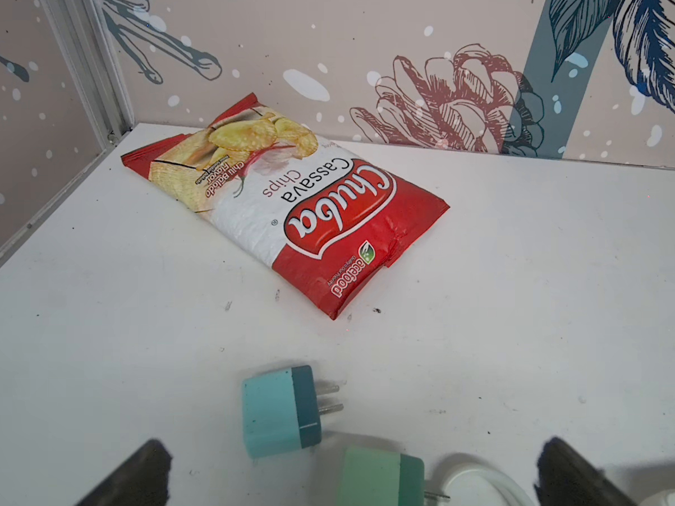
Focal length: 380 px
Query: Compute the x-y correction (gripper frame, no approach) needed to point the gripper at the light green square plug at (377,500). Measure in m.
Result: Move the gripper 0.015 m to the right and 0.112 m down.
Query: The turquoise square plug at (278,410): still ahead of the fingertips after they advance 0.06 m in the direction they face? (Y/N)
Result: Y.
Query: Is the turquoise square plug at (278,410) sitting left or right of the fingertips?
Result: The answer is left.
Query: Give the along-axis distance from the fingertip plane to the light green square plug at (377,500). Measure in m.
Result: Estimated 0.057 m.
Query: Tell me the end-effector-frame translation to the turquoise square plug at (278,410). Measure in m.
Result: In gripper coordinates, the offset from the fingertips to the turquoise square plug at (278,410) is 0.041 m to the left, 0.097 m down and 0.098 m forward.
